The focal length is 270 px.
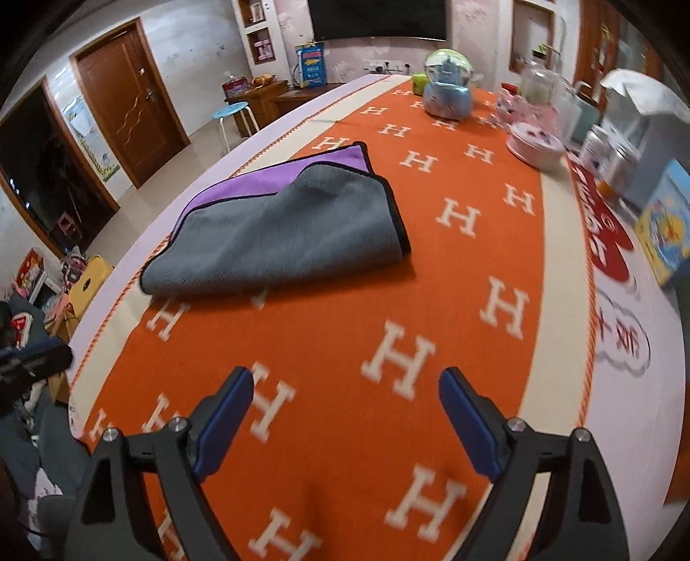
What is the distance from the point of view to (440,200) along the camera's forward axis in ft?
0.921

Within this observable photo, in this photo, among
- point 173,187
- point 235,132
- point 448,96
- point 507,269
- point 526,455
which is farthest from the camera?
point 235,132

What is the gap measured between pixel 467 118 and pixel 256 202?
456 millimetres

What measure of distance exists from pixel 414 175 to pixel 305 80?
7.762ft

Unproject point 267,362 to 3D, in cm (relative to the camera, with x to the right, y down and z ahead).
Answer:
(-6.5, 5.4, 20.5)

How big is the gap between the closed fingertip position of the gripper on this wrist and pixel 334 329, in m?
0.085

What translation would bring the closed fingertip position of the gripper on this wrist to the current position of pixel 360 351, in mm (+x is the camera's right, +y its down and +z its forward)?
(10, 6, 72)

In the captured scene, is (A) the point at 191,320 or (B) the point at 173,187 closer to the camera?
(A) the point at 191,320

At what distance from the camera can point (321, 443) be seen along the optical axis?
16.8 cm

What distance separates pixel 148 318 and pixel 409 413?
29.0cm

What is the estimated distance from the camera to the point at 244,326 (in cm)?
22.4

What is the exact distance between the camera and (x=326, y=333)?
21.2 cm

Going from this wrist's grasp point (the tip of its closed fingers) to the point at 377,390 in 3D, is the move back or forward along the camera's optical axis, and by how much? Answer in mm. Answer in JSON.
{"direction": "forward", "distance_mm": 55}

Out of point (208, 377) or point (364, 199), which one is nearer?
point (208, 377)

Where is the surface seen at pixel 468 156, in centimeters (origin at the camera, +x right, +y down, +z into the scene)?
(18.8, -21.6, 33.1)

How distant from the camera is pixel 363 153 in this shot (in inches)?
13.18

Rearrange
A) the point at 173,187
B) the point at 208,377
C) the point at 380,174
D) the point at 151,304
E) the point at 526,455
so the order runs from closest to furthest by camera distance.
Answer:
the point at 526,455, the point at 208,377, the point at 151,304, the point at 380,174, the point at 173,187

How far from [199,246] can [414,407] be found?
0.279 metres

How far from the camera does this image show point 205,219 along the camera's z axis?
299 mm

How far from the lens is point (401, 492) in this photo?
143mm

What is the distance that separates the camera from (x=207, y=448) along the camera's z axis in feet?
0.214

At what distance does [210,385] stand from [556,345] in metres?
0.309

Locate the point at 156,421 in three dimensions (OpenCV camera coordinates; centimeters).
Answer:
(-17.9, 11.8, 18.1)

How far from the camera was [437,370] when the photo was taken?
0.186m

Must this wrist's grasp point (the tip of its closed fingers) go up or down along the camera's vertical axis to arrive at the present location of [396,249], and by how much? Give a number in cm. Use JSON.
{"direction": "up", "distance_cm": 7.6}

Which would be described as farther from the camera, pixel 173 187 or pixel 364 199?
pixel 173 187

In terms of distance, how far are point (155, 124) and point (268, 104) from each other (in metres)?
1.704
